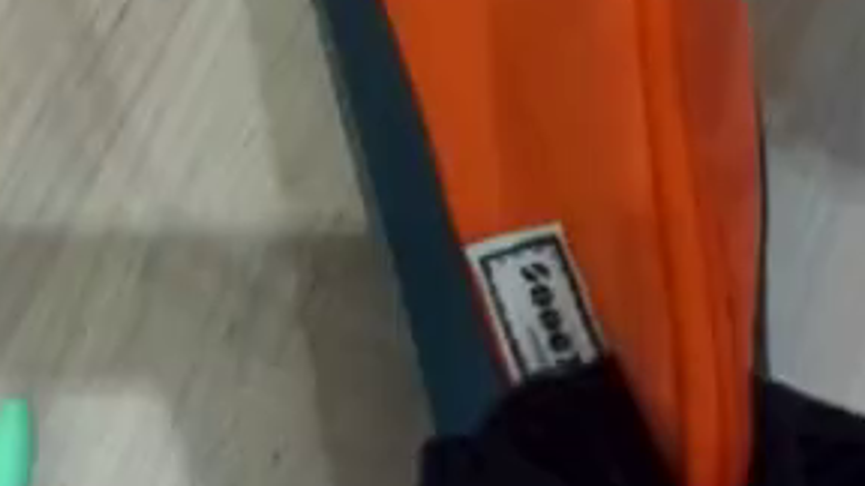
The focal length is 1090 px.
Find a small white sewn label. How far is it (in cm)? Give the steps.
Position in the image: (527, 283)
Opposite edges: (492, 317), (580, 285)
Apparent span = √((580 − 492)² + (317 − 285)²) = 94 px
Real span ≈ 1.6 cm
Depth = focal length × real span / apparent span = 1090 × 1.6 / 94 = 18.6 cm
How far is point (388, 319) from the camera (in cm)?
24.3
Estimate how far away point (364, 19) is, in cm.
23.3
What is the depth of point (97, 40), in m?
0.232
